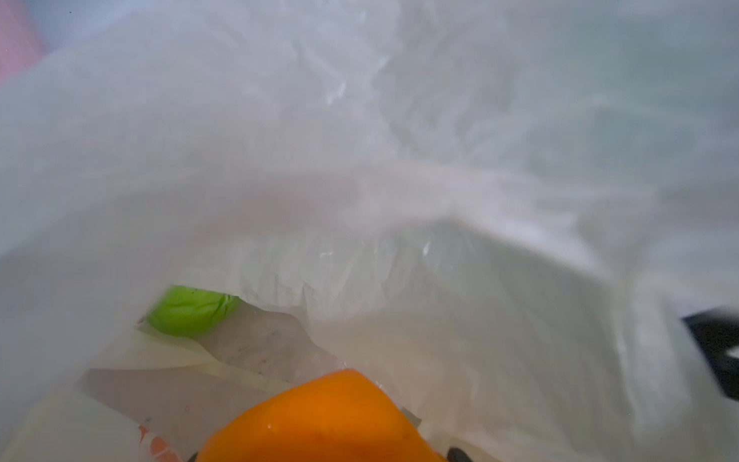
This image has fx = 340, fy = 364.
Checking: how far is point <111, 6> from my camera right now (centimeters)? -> about 32.4 centimeters
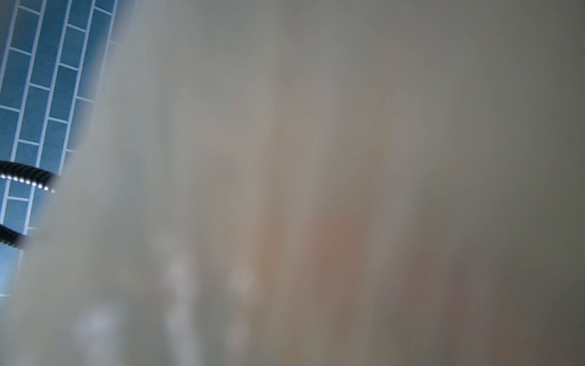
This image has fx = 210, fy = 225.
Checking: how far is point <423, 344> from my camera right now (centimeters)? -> about 6.6 centimeters
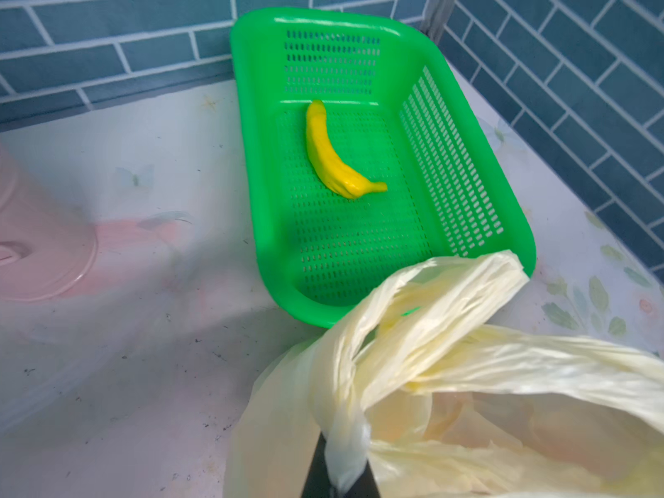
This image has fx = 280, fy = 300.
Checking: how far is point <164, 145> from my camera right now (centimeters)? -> about 37.0 centimeters
